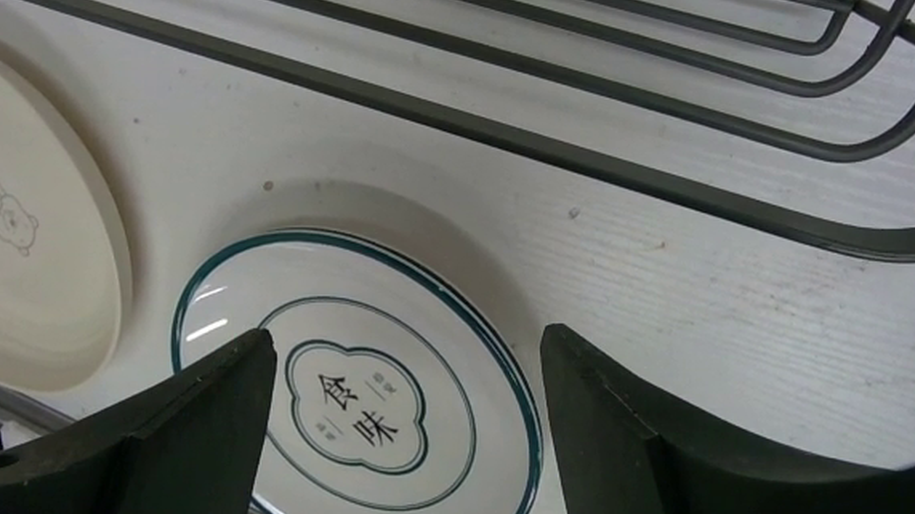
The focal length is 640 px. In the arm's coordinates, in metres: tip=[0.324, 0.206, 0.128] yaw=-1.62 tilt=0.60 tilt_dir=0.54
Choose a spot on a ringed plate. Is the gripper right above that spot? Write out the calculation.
Ringed plate: at (378, 301)
Going straight down, the gripper lands at: (512, 212)
Gap right in the image ≈ -0.052 m
Gap up in the image ≈ -0.042 m
Image right, in the arm's axes = (cos(yaw), sin(yaw)) = (cos(-1.62), sin(-1.62)) = (-0.049, -0.999)
Image up, in the arm's axes = (-sin(yaw), cos(yaw)) = (0.999, -0.049)
Move = gap right × image right + gap up × image up = -0.052 × (-0.049, -0.999) + (-0.042) × (0.999, -0.049) = (-0.039, 0.054) m
Goal = tip + move = (0.324, 0.206) + (-0.039, 0.054) = (0.285, 0.260) m
Length of the move = √((-0.039)² + 0.054²) = 0.067 m
Lined up (within 0.02 m)? 0.067 ≥ 0.02, so no
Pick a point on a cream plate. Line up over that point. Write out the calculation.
Cream plate: at (10, 237)
Going straight down, the gripper lands at: (512, 212)
Gap right in the image ≈ -0.275 m
Gap up in the image ≈ -0.042 m
Image right, in the arm's axes = (cos(yaw), sin(yaw)) = (cos(-1.62), sin(-1.62)) = (-0.049, -0.999)
Image up, in the arm's axes = (-sin(yaw), cos(yaw)) = (0.999, -0.049)
Move = gap right × image right + gap up × image up = -0.275 × (-0.049, -0.999) + (-0.042) × (0.999, -0.049) = (-0.028, 0.277) m
Goal = tip + move = (0.324, 0.206) + (-0.028, 0.277) = (0.296, 0.483) m
Length of the move = √((-0.028)² + 0.277²) = 0.278 m
Already lined up (within 0.02 m)? 0.278 ≥ 0.02, so no
